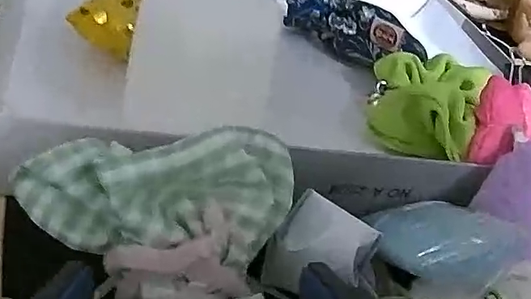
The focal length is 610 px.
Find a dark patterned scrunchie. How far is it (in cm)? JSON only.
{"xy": [352, 23], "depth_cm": 34.7}
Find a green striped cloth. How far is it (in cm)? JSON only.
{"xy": [158, 234], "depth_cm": 15.6}
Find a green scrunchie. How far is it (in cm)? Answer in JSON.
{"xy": [425, 104], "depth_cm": 25.7}
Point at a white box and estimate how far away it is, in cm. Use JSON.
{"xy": [61, 72], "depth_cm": 28.5}
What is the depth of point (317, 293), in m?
0.12
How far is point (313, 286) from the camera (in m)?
0.12
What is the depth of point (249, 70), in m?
0.24
